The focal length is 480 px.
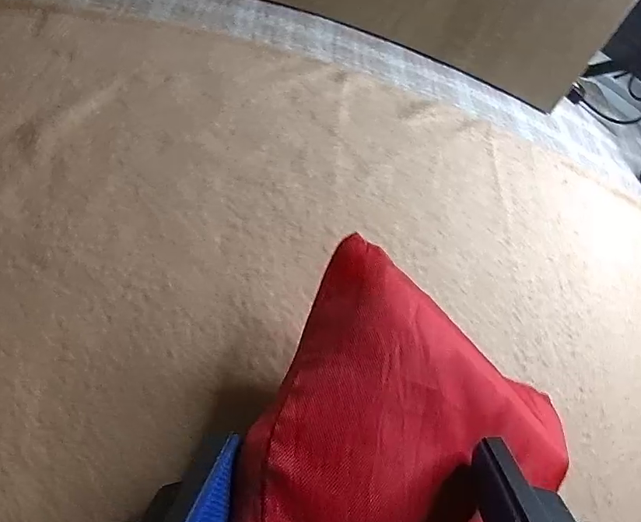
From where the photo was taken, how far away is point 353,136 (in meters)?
0.239

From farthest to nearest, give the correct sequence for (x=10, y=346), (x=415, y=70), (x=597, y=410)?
1. (x=415, y=70)
2. (x=597, y=410)
3. (x=10, y=346)

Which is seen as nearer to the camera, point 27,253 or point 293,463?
point 293,463

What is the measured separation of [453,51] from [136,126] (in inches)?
9.02

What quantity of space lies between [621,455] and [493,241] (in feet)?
0.442

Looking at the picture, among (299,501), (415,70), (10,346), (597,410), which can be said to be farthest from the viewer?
(415,70)

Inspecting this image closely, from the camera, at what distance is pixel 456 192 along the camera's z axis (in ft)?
0.809

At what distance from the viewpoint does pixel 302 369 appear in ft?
0.375

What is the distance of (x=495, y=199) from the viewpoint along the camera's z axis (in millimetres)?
257

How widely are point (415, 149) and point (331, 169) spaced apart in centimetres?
5.8

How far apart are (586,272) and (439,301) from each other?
0.401 ft

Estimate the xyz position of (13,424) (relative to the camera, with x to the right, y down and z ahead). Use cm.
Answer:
(-9.9, 4.8, 12.3)

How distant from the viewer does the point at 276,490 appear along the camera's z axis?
0.315 feet

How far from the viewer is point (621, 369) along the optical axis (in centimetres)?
23.1

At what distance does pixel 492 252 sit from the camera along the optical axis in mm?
235

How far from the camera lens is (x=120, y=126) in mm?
193

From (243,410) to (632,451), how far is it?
0.680 feet

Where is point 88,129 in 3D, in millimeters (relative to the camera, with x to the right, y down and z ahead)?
(-101, -59, 186)

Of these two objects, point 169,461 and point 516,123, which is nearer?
point 169,461

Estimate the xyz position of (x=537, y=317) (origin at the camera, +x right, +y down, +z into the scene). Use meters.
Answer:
(0.109, 0.027, 0.224)

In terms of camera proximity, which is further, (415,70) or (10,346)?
(415,70)

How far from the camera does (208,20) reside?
25.6cm

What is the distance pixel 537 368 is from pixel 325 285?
136 mm
